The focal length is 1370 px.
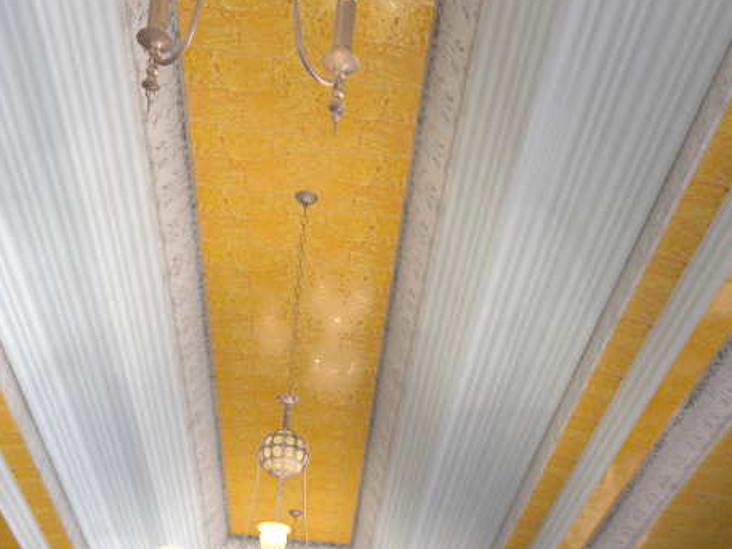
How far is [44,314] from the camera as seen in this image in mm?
6227

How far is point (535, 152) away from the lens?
16.3 ft

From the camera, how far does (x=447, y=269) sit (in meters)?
6.05

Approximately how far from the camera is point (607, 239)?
5.19 meters

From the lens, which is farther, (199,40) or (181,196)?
(181,196)

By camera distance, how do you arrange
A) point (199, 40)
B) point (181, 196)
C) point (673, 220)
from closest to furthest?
point (673, 220) < point (199, 40) < point (181, 196)

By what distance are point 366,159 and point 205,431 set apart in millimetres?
2845

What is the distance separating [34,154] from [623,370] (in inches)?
91.1

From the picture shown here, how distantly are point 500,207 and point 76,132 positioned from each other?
152 centimetres

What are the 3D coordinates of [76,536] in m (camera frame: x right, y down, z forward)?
(-1.72, 1.51, 8.13)

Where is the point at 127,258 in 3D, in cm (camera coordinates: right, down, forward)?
(-100, -5, 608)

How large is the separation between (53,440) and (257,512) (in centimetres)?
280

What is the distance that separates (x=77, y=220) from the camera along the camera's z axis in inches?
220

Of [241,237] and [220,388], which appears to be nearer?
[241,237]

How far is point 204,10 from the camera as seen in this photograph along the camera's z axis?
209 inches

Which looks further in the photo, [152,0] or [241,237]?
[241,237]

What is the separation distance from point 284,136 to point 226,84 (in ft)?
1.17

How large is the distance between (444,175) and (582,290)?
2.28ft

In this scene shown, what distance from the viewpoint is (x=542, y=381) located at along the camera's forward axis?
625 centimetres

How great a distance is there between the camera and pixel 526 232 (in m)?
5.41

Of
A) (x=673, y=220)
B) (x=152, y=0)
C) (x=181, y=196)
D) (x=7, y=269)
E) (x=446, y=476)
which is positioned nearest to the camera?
(x=152, y=0)

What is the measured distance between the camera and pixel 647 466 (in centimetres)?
577

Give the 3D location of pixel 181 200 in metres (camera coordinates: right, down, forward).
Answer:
(-0.78, -0.28, 6.22)
